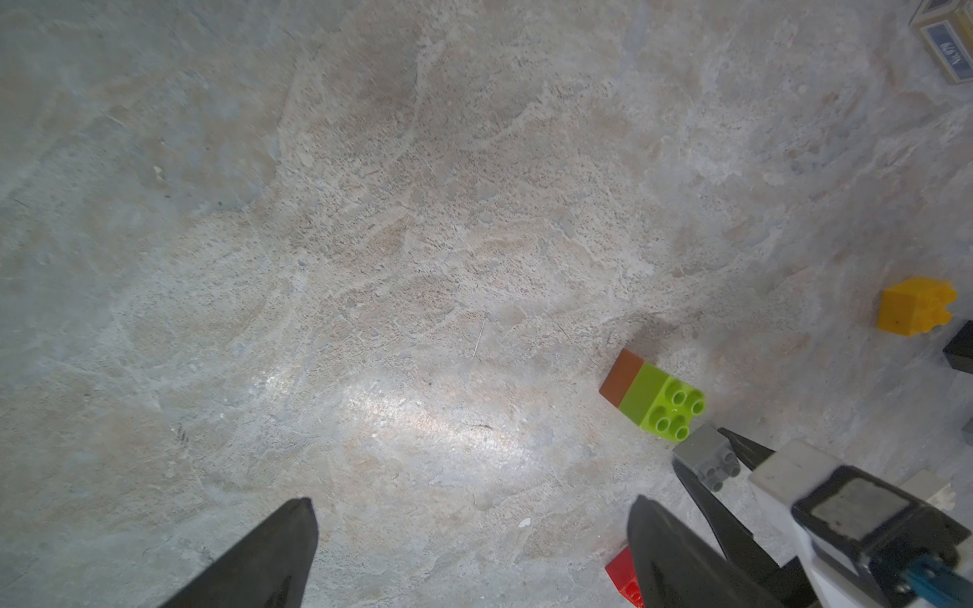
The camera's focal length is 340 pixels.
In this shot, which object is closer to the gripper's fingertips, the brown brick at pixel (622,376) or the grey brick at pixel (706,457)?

the brown brick

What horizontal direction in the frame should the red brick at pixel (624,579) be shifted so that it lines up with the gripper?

left

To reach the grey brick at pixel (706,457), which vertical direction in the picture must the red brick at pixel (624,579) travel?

up

